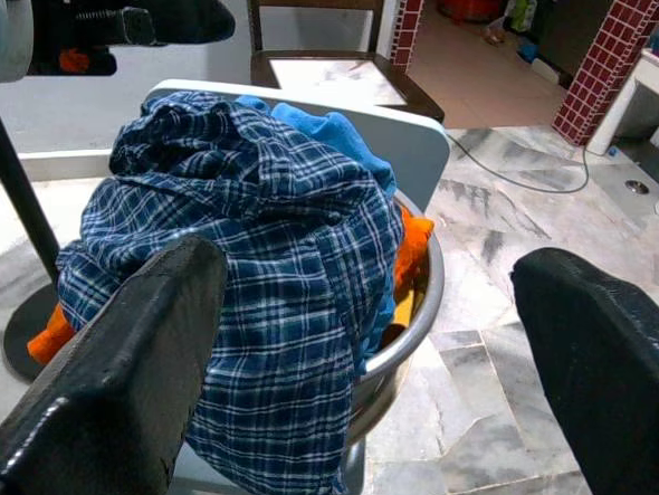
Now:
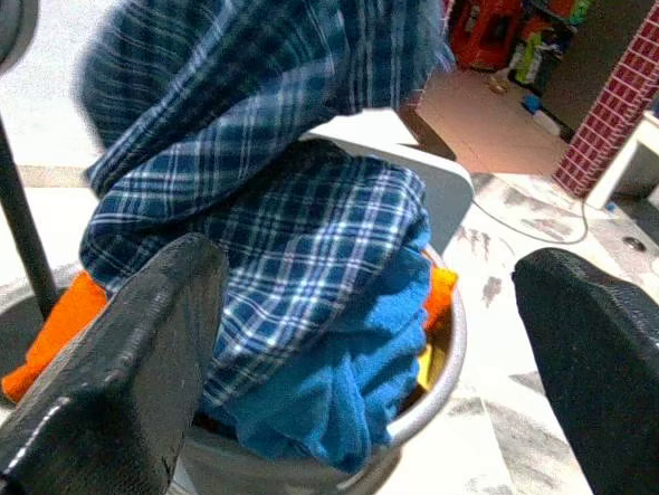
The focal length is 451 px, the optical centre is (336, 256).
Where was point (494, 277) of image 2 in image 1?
[494, 231]
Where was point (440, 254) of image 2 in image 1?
[421, 206]
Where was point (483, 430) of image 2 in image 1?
[487, 376]
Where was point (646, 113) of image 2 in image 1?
[644, 51]
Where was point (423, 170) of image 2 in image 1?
[400, 127]
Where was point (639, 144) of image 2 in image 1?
[638, 84]
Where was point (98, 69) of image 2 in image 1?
moved
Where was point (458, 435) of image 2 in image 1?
[464, 383]
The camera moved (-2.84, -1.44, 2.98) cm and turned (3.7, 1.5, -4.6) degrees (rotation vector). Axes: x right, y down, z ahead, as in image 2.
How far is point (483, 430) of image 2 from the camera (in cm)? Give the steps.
In image 1: (487, 376)
Lens distortion: small
Without the rotation = (487, 376) rotated by (-3.7, -1.5, 4.6) degrees = (466, 418)
Parallax in x = 466 - 483 = -17 px
Pixels from centre = 466 - 336 = 130 px
Depth = (focal length * move right - pixels from centre * move ahead) / parallax = (451 * (-2.84) - 130 * 2.98) / (-17) = (-1280.84 - 387.4) / (-17) = -1668.24 / (-17) = 98.1 cm
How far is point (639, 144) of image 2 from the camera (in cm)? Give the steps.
In image 1: (638, 84)
Lens distortion: small
Without the rotation = (638, 84) rotated by (-3.7, -1.5, 4.6) degrees = (626, 142)
Parallax in x = 626 - 639 = -13 px
Pixels from centre = 626 - 336 = 290 px
Depth = (focal length * move right - pixels from centre * move ahead) / parallax = (451 * (-2.84) - 290 * 2.98) / (-13) = (-1280.84 - 864.2) / (-13) = -2145.04 / (-13) = 165.0 cm
